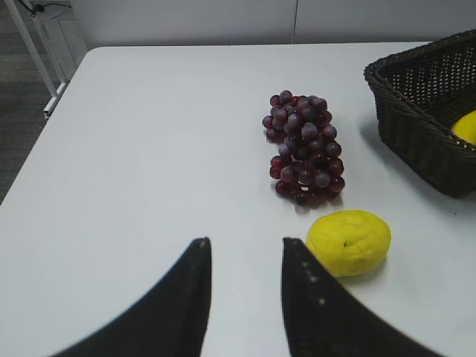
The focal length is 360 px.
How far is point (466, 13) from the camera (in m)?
0.627
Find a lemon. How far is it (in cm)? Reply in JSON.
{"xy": [349, 241], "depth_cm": 31.8}
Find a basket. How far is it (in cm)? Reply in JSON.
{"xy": [416, 111], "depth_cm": 37.5}
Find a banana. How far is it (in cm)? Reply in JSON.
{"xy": [466, 126], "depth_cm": 41.1}
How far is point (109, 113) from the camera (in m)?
0.545
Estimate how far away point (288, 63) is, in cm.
60.8
